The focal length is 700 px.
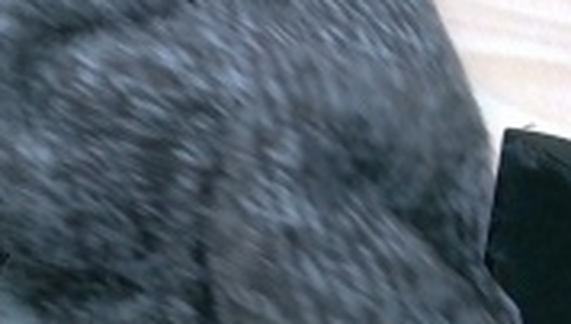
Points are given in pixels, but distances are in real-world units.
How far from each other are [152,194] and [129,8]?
0.123 feet

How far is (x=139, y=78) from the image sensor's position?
0.117 meters

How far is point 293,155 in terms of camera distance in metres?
0.097

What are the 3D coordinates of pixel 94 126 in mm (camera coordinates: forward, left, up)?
(121, 34, 6)

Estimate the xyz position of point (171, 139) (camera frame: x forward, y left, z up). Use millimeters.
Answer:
(113, 19, 4)

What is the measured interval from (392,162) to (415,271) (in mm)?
16

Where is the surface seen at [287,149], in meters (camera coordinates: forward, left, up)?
(0.097, 0.000, 0.002)

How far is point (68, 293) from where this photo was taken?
11.6cm

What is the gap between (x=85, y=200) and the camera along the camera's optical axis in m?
0.117

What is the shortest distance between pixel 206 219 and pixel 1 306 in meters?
0.037

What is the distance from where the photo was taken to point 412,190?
10.5 centimetres

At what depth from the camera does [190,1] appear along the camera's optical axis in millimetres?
128

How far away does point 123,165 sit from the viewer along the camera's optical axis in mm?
118

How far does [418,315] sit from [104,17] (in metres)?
0.077

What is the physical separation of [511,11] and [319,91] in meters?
0.091

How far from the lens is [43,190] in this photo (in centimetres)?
10.6

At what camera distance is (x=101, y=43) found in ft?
0.408

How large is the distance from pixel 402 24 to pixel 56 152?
69 mm
